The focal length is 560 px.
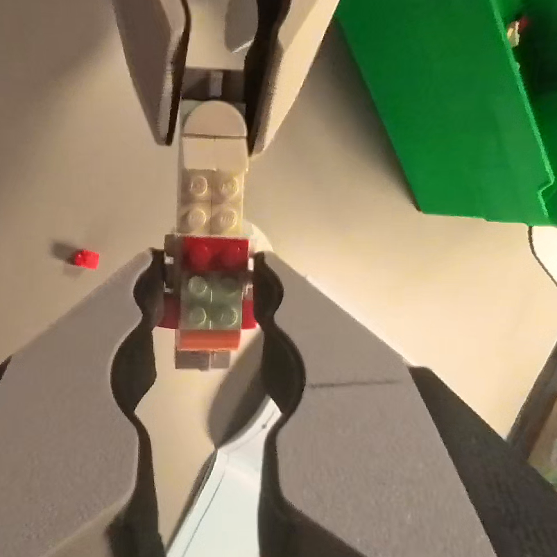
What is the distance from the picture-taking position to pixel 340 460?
3.08 inches

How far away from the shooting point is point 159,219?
289mm

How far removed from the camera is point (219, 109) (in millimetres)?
137

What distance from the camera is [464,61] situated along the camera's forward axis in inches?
12.12

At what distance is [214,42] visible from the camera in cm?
30.5

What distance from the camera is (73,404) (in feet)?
0.27

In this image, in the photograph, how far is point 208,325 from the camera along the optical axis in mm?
141

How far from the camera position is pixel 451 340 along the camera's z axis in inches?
17.65

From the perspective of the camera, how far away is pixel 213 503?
1.035 ft
